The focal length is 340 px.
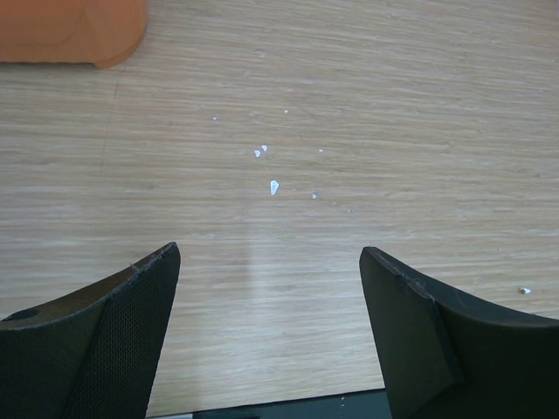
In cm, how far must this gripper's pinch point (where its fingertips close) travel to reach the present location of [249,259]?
21.5

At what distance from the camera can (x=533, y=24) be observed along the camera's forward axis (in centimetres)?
49.6

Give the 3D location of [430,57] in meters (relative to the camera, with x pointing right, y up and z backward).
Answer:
(0.197, 0.203, -0.447)

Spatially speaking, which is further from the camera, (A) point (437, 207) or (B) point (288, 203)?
(A) point (437, 207)

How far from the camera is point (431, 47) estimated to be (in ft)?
1.47

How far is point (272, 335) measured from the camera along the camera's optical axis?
1.165 ft

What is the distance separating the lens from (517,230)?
44.0 cm

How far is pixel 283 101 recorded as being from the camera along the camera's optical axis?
1.289ft

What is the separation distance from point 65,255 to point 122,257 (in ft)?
0.17

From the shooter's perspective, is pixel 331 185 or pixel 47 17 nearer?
pixel 47 17

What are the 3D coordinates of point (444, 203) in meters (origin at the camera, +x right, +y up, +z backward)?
(0.202, 0.009, -0.421)

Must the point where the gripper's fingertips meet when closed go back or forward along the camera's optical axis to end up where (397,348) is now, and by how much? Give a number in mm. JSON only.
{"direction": "back", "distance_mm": 42}

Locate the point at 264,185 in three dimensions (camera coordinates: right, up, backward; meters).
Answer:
(-0.018, 0.028, -0.375)

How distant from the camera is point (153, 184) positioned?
349 millimetres

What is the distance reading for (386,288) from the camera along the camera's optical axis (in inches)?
4.61

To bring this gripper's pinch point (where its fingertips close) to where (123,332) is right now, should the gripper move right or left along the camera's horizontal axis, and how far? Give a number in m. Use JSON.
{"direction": "left", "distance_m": 0.040}

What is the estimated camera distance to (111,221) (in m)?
0.34

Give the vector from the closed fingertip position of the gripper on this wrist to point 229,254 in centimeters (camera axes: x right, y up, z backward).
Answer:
(-5.0, -2.6, -20.7)

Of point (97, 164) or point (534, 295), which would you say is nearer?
point (97, 164)

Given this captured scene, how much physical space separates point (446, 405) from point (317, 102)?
14.39 inches

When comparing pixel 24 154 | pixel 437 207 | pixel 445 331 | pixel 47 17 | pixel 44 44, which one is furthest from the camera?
pixel 437 207

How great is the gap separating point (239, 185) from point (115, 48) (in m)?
0.18

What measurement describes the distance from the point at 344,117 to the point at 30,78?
33.3 cm

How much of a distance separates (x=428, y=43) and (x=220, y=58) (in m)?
0.28

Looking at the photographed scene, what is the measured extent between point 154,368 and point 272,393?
0.26 m

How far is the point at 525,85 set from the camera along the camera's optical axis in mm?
476

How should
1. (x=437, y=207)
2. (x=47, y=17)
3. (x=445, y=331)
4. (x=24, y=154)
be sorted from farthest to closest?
1. (x=437, y=207)
2. (x=24, y=154)
3. (x=47, y=17)
4. (x=445, y=331)
